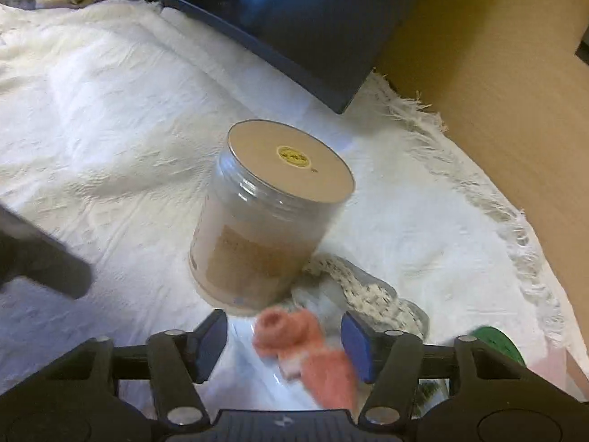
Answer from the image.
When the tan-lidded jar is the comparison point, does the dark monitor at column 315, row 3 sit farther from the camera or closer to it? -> farther
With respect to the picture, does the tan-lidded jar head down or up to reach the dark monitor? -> up
